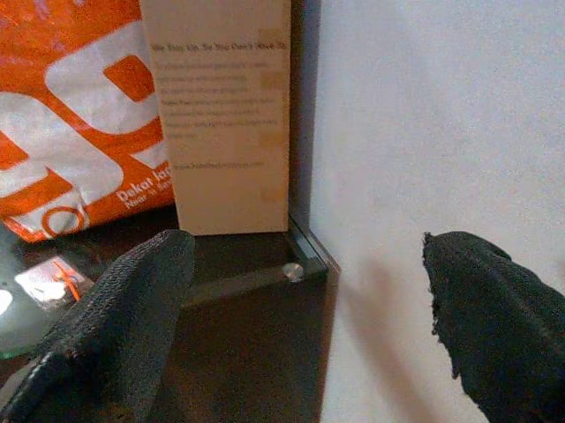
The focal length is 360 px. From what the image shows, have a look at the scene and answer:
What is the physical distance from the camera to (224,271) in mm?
474

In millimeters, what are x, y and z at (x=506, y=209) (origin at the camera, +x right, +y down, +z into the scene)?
(147, 1, 233)

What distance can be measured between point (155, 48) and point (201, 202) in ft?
0.671

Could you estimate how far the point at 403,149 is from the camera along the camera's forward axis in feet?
1.041

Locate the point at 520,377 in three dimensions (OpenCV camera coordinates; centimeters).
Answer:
(4.3, 3.1, 6.5)

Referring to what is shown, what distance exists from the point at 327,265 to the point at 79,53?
0.415m

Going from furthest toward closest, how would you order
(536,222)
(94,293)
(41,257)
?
(41,257) > (536,222) > (94,293)

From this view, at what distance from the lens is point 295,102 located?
519 millimetres

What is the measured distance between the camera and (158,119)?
1.678ft

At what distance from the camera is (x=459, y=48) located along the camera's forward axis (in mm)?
242

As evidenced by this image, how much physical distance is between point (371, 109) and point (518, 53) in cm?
15.6

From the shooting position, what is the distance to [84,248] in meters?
0.520

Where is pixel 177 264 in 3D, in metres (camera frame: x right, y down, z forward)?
(-0.026, 0.014, 0.088)

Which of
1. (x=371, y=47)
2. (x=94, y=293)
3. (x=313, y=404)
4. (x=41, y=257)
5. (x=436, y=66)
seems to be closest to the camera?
(x=94, y=293)

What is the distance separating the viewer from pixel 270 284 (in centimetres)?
45.5

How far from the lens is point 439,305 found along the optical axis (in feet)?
0.312

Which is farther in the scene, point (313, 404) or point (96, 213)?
point (313, 404)

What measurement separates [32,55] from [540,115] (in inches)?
19.99

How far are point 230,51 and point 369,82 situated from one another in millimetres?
164

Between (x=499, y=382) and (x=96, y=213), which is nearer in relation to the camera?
(x=499, y=382)

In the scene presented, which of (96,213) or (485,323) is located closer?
(485,323)

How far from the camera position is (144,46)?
18.46 inches

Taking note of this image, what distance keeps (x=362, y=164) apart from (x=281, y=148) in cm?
12.5
